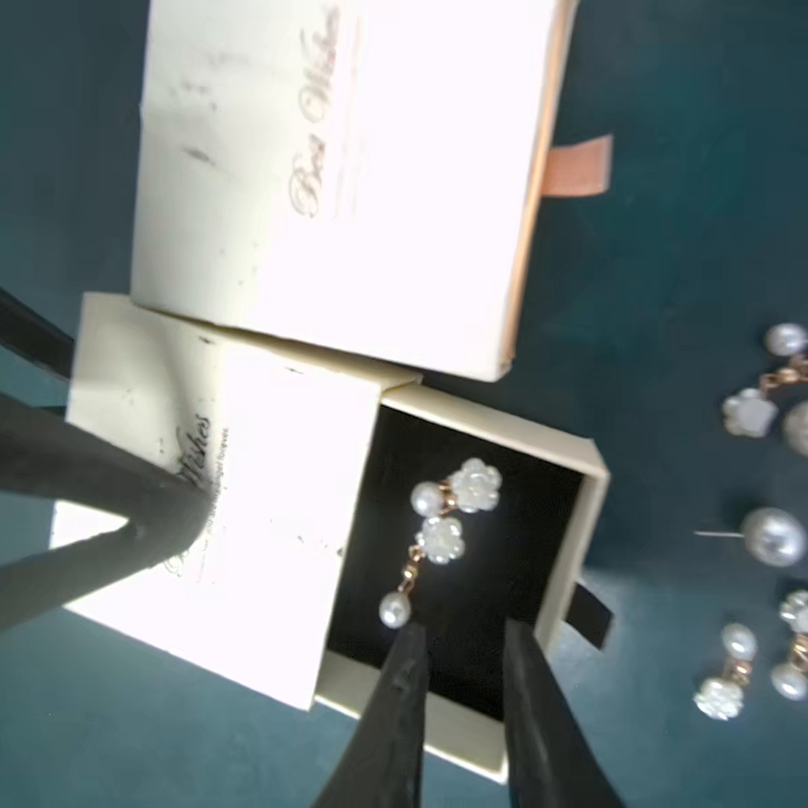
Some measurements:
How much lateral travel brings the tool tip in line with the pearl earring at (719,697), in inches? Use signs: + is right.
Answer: +3.0
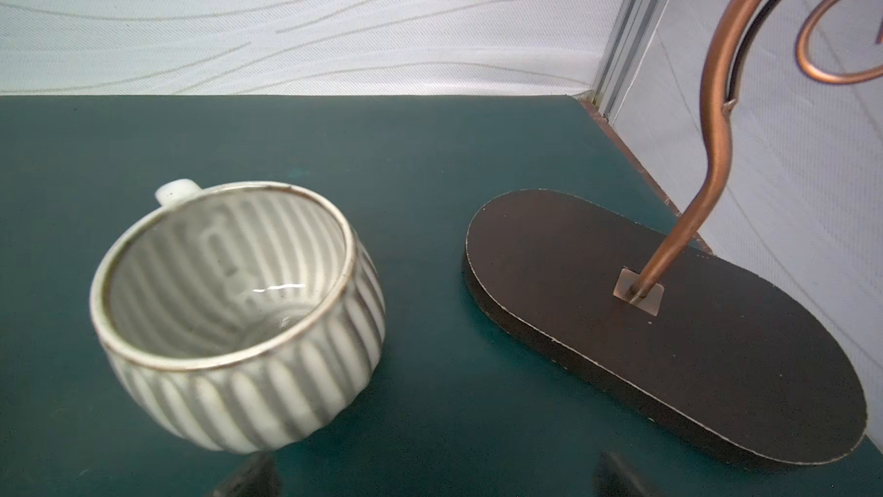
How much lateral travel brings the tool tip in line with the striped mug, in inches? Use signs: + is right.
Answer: -3.9
